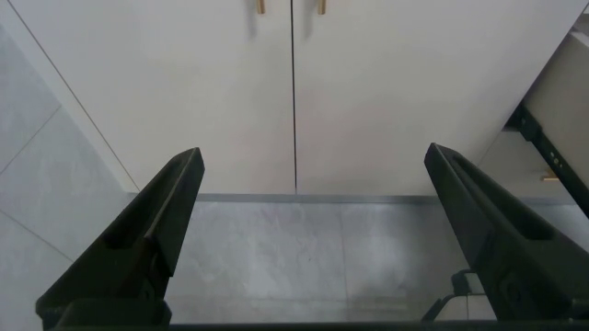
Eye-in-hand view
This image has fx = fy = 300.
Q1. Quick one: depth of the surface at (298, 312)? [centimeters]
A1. The surface at (298, 312) sits about 73.3 centimeters away.

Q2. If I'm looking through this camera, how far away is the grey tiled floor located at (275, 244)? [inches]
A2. Depth: 33.5 inches.

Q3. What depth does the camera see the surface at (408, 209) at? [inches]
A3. About 35.9 inches.

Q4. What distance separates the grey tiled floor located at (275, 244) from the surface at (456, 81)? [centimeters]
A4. The distance is about 60.0 centimeters.

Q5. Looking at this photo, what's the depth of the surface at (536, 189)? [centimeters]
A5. I'd say 75.8 centimeters.

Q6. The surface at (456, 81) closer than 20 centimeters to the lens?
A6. no

